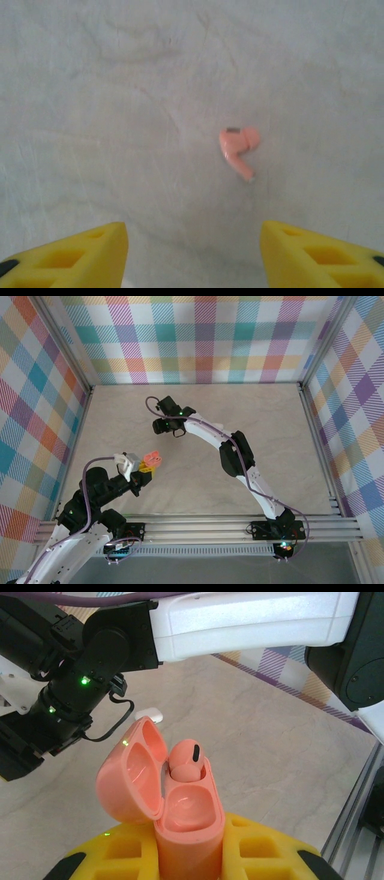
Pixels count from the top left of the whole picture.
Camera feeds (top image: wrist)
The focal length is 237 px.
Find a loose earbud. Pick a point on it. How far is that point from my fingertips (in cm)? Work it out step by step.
Where the fingertips would meet: at (193, 233), depth ≈ 9.3 cm
Loose earbud: at (239, 146), depth ≈ 13.5 cm
Forward = object depth - fingertip depth = 13.5 - 9.3 = 4.2 cm
Right of the fingertips ≈ 2.7 cm
Down from the fingertips ≈ -3.4 cm
Total distance = sqrt(forward^2 + right^2 + down^2) = sqrt(4.2^2 + 2.7^2 + (-3.4)^2) = 6.0 cm
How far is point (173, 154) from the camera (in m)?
0.152
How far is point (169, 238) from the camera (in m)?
0.145
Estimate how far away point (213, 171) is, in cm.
14.3
